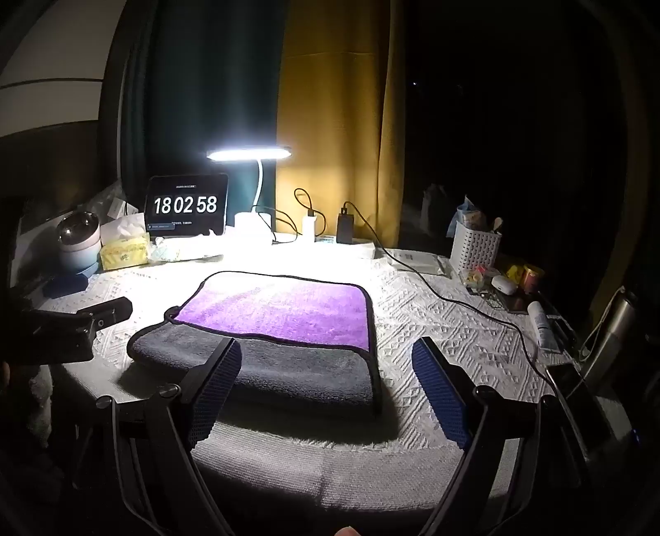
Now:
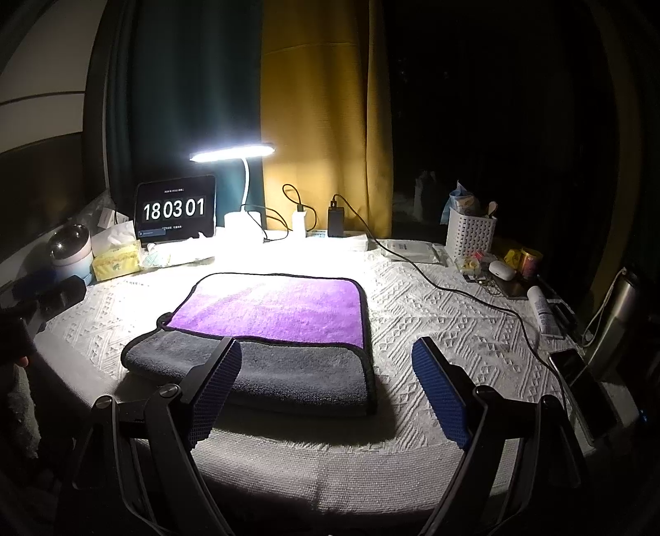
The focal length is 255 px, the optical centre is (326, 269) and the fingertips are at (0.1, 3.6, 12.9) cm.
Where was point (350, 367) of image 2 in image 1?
[357, 368]
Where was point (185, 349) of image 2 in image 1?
[194, 343]
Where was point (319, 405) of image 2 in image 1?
[327, 404]
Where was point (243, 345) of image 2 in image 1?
[252, 342]
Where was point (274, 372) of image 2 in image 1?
[283, 370]
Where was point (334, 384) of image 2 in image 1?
[341, 384]
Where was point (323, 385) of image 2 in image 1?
[330, 384]
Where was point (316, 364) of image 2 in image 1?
[324, 364]
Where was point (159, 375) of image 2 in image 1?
[166, 367]
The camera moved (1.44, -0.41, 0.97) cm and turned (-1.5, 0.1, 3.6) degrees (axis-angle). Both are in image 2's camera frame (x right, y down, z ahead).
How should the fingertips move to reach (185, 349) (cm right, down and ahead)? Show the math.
In image 1: (194, 343)
Lens distortion: too large to triangulate
Depth ≈ 27.8 cm
Right of the camera ≈ -18.0 cm
Down from the camera ≈ 10.2 cm
From the fingertips = (right, down, depth) − fingertips = (-18.0, 10.2, 27.8) − (0.1, 3.6, 12.9) = (-18.1, 6.6, 14.9) cm
Between the fingers? no
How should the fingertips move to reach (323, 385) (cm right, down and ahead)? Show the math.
In image 1: (330, 384)
Lens distortion: too large to triangulate
Depth ≈ 23.4 cm
Right of the camera ≈ -0.3 cm
Down from the camera ≈ 11.5 cm
From the fingertips = (right, down, depth) − fingertips = (-0.3, 11.5, 23.4) − (0.1, 3.6, 12.9) = (-0.4, 7.9, 10.5) cm
Between the fingers? no
